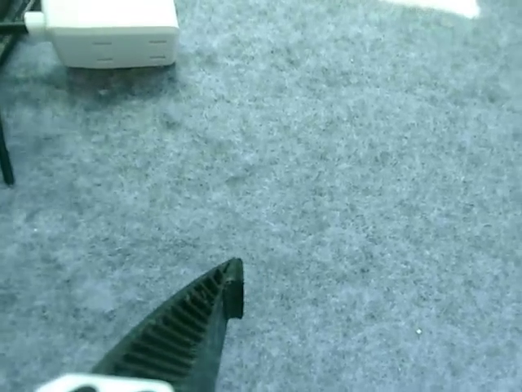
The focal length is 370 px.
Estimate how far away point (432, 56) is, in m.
0.20
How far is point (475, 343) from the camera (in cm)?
16.0
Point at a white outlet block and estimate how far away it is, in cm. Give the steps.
Pixel: (110, 33)
Edge pixels: (31, 34), (177, 34)
Apparent size = 177 - 31 = 146 px
Actual size ≈ 5.6 cm
Depth = focal length × actual size / apparent size = 370 × 5.6 / 146 = 14.2 cm
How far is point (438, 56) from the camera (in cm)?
20.0
